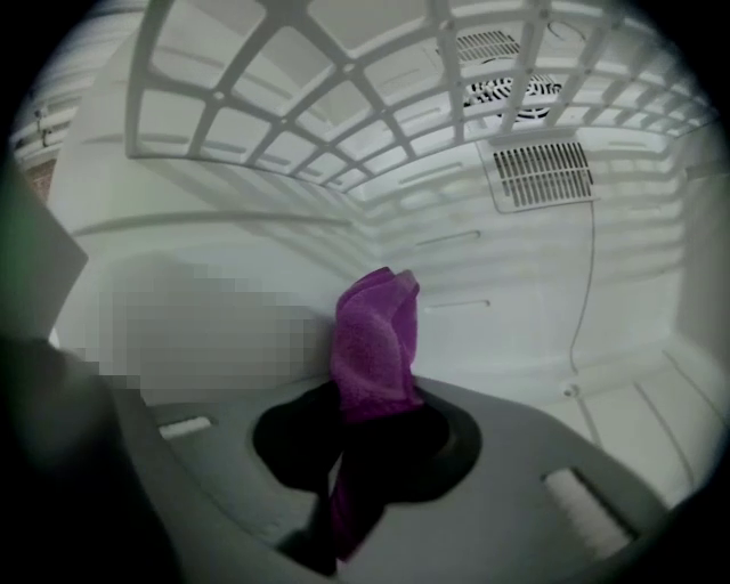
The white back wall near (502,284) lies at roughly 0.122 meters from the camera.
Comparing how far the spot at pixel (341,154) and the spot at pixel (359,226) are from the camera, the farther is the spot at pixel (359,226).
Going straight from the spot at pixel (338,275) to the white back wall near (502,284) covers 0.133 meters.
